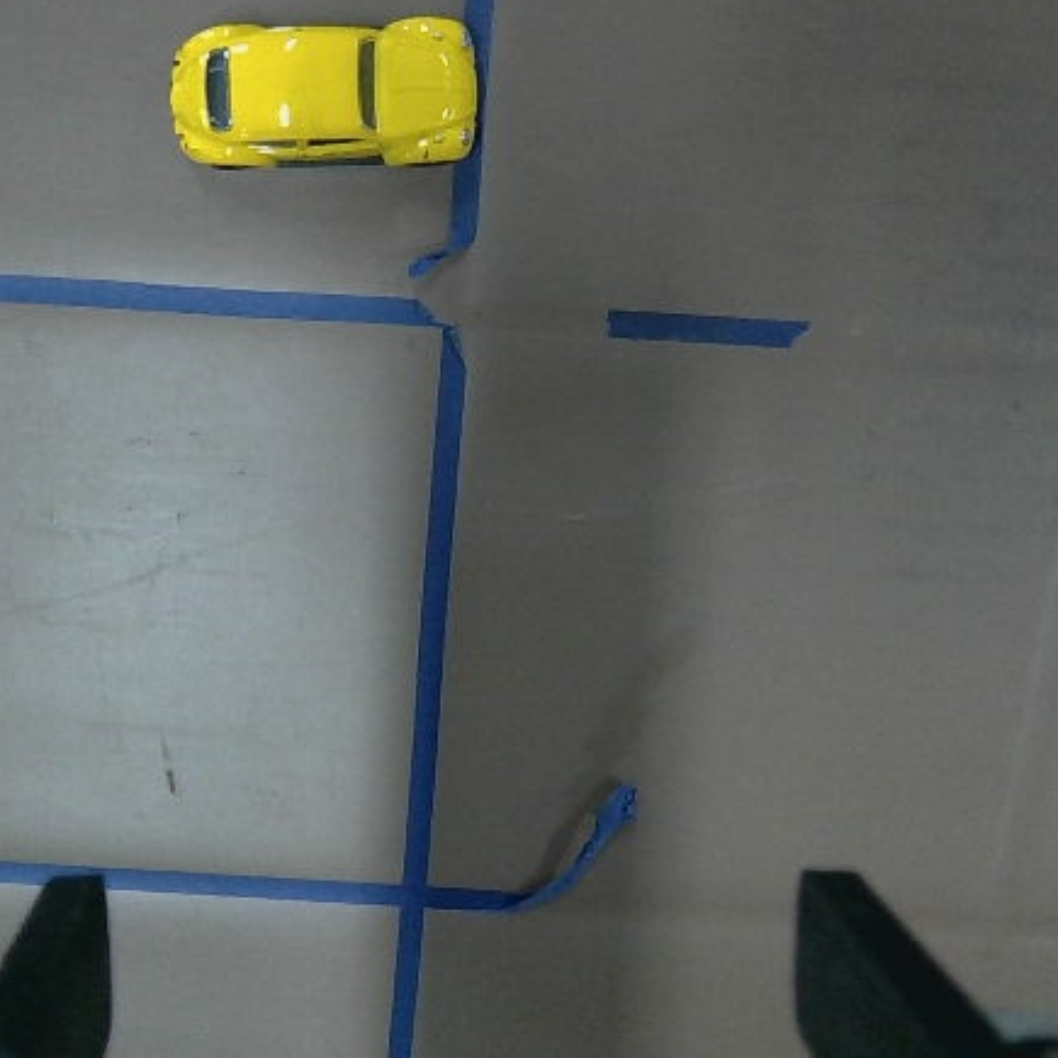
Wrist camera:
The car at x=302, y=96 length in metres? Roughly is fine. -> 0.10 m
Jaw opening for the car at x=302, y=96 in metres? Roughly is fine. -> 0.04 m
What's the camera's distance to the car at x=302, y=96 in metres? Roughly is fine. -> 0.37 m
